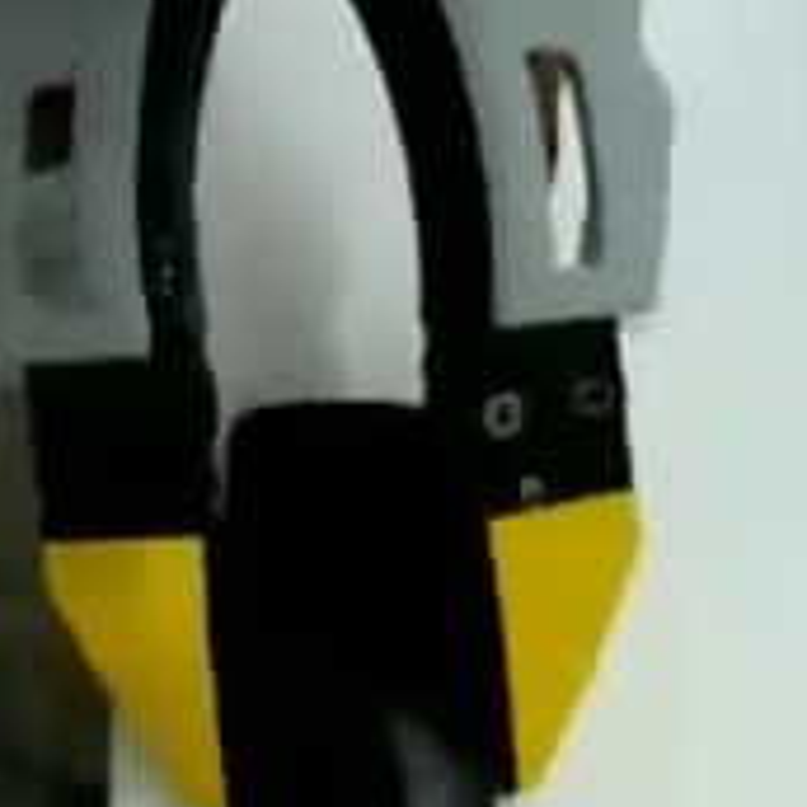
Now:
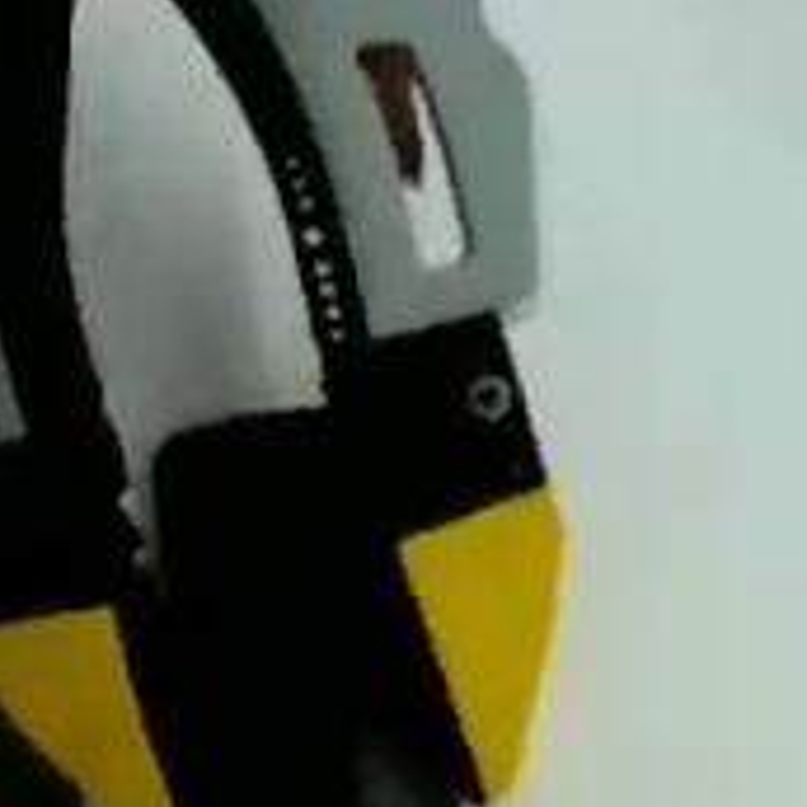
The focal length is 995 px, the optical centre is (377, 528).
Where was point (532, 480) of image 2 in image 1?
[620, 483]
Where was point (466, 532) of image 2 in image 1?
[551, 521]
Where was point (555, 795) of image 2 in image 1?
[578, 804]
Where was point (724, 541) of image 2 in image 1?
[759, 588]
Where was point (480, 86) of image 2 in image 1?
[631, 107]
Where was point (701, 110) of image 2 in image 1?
[773, 188]
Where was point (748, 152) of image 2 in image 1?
out of view
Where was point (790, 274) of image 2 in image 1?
out of view
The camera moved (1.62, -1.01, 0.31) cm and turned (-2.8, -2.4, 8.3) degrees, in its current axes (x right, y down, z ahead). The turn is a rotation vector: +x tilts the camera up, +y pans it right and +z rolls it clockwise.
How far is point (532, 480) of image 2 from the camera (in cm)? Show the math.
In image 1: (620, 483)
Lens distortion: small
Corrected for the turn = (620, 483) rotated by (2.8, 2.4, -8.3) degrees = (653, 395)
Disparity in x = 653 - 532 = 121 px
Pixels from centre = 653 - 377 = 276 px
Depth = (focal length · move right - pixels from centre · move ahead) / disparity = (995 · 1.62 - 276 · 0.31) / 121 = (1611.9 - 85.56) / 121 = 1526.34 / 121 = 12.6 cm
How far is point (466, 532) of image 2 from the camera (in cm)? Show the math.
In image 1: (551, 521)
Lens distortion: small
Corrected for the turn = (551, 521) rotated by (2.8, 2.4, -8.3) degrees = (588, 444)
Disparity in x = 588 - 466 = 122 px
Pixels from centre = 588 - 377 = 211 px
Depth = (focal length · move right - pixels from centre · move ahead) / disparity = (995 · 1.62 - 211 · 0.31) / 122 = (1611.9 - 65.41) / 122 = 1546.49 / 122 = 12.7 cm
